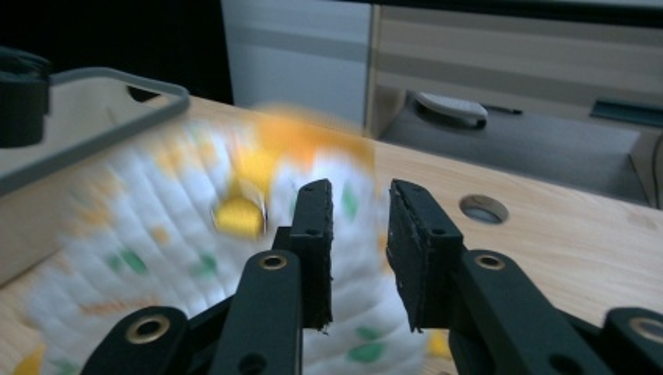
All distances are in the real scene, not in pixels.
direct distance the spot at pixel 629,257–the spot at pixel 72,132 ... 64 centimeters
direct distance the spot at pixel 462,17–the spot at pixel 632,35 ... 51 centimeters
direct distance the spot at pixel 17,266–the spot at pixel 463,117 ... 184 centimeters
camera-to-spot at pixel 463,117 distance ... 179 centimeters
